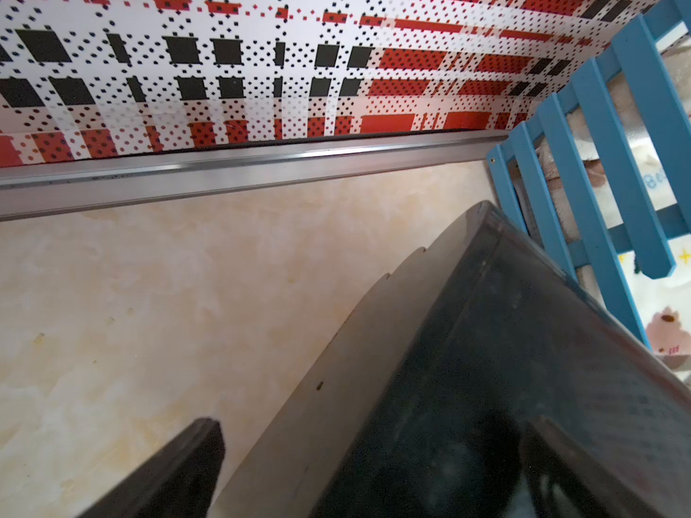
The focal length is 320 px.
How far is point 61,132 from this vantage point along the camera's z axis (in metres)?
0.270

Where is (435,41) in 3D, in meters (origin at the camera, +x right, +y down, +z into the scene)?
(0.083, -0.187, 0.288)

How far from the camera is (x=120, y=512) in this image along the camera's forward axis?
6.7 cm

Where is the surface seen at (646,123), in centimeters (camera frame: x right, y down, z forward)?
(21.4, -9.0, 21.1)

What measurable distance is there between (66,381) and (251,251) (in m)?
0.144

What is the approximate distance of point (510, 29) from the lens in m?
0.292

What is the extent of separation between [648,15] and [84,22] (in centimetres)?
37.3

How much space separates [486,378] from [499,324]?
1.7 cm

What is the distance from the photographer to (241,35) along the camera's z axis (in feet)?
0.795

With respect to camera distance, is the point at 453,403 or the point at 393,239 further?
the point at 393,239

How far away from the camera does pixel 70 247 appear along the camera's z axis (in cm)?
24.8

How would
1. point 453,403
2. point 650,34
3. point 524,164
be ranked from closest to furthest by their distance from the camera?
point 453,403
point 650,34
point 524,164

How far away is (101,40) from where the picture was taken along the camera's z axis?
0.223 meters

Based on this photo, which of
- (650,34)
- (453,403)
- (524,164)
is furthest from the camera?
(524,164)

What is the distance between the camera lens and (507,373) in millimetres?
96

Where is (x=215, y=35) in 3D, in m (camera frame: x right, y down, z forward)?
(-0.093, -0.152, 0.238)

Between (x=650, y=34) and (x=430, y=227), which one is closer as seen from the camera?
(x=650, y=34)

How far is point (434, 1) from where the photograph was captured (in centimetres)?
25.0

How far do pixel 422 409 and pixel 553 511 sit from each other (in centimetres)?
3.9

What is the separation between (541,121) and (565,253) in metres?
0.120

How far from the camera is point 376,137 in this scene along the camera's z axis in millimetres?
382

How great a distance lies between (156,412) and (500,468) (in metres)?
0.231

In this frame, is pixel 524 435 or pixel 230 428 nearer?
pixel 524 435
